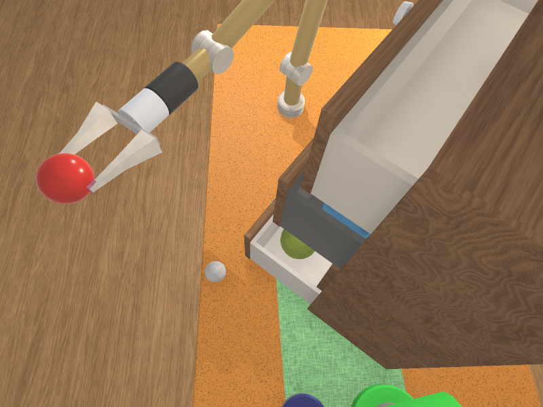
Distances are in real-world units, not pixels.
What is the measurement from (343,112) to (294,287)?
0.494m

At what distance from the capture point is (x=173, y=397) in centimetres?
125.6

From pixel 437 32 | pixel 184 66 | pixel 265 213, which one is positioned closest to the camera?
pixel 437 32

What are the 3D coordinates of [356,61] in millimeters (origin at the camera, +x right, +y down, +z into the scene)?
(242, -407, 1043)

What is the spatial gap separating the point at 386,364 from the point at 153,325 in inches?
37.49

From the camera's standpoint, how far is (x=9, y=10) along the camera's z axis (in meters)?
2.004

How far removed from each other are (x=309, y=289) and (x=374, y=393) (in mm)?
217

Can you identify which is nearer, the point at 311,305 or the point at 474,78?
the point at 474,78

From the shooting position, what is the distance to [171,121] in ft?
5.724

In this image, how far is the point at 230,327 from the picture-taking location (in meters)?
0.720

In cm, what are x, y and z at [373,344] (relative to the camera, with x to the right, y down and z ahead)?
(17.6, 24.4, 62.8)

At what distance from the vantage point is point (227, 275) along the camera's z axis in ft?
2.503

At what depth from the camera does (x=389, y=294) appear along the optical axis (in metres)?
0.424

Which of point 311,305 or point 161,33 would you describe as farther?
point 161,33

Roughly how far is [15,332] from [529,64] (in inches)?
64.37

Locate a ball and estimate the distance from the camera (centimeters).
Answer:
(215,271), 72.3 centimeters

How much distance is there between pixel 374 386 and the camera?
2.183ft

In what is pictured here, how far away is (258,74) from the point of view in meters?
1.003
